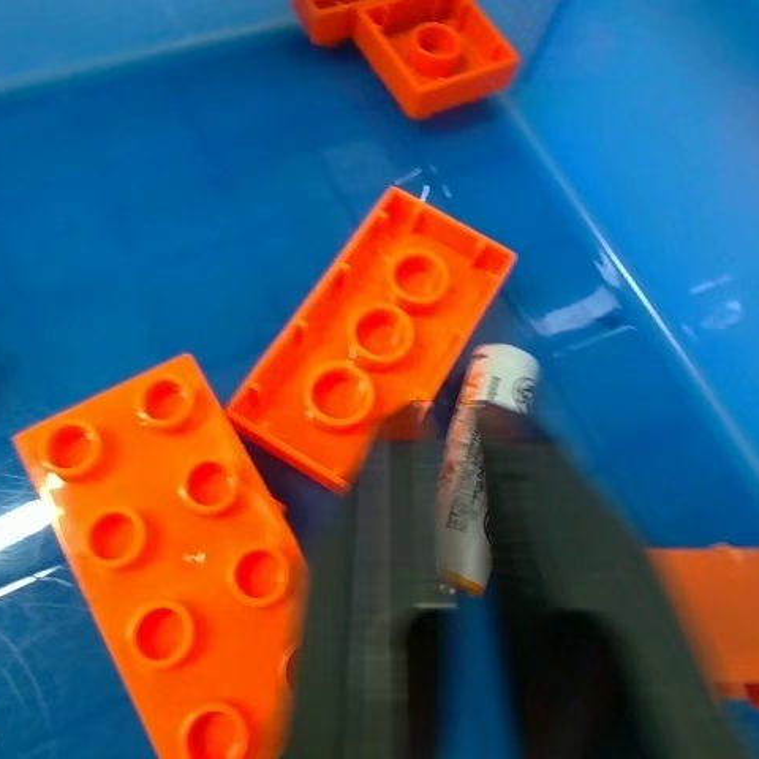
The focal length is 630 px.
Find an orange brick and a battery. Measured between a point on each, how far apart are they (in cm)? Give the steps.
Orange brick: at (181, 549), depth ~ 10.0 cm
Battery: at (505, 372), depth ~ 11.3 cm
Gap across the image ~ 6.2 cm
Depth gap = 11.3 - 10.0 = 1.3 cm
Distance = sqrt(gap across the image**2 + depth gap**2) = sqrt(6.2**2 + 1.3**2) = 6.3 cm
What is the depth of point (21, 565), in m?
0.112
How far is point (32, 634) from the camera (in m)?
0.107
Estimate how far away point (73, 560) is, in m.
0.099
